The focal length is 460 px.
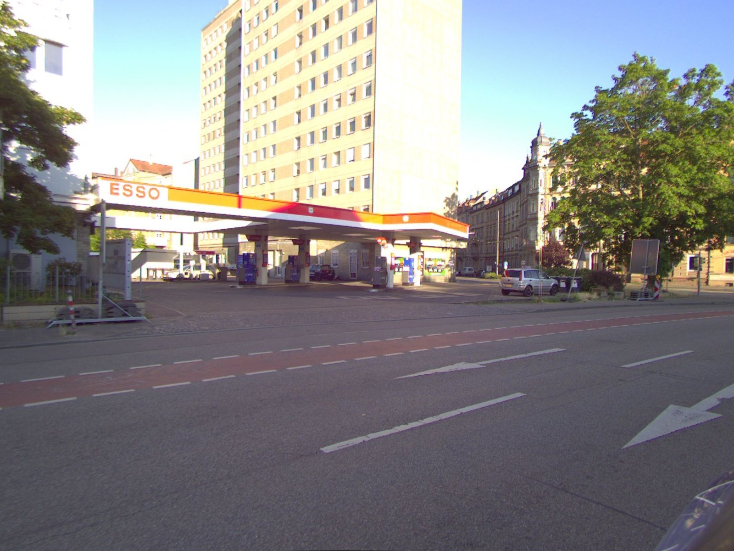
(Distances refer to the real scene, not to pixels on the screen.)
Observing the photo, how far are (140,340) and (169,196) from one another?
10.5m

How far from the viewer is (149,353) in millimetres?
8198

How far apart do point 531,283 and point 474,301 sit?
274 inches

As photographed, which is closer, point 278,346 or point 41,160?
point 278,346

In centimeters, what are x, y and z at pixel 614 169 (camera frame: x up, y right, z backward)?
(821, 1990, -3770)

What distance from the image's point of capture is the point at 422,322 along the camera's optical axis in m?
14.2

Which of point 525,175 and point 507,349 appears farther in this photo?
point 525,175

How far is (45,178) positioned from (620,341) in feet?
64.1

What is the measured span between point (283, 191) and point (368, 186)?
13751mm

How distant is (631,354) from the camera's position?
8701 millimetres

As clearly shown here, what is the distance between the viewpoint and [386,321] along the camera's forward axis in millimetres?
14223

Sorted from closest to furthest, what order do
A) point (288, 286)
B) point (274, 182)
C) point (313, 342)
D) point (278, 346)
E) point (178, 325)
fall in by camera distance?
point (278, 346)
point (313, 342)
point (178, 325)
point (288, 286)
point (274, 182)

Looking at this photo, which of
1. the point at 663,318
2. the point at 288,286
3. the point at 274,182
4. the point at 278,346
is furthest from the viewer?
the point at 274,182

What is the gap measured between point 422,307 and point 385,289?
10180mm

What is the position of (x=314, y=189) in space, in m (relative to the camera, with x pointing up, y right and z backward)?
(8.67, -5.54, -47.43)

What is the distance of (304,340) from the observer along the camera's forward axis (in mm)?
9940

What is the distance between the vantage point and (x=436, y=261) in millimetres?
47408

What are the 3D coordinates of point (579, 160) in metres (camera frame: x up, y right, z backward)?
(7.88, 14.97, -32.98)

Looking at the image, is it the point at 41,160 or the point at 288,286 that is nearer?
the point at 41,160

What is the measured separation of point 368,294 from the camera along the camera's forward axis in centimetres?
2374

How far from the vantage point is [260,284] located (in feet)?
93.9

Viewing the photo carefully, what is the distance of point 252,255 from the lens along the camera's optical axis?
2814 cm

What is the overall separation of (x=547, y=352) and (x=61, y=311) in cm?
1117
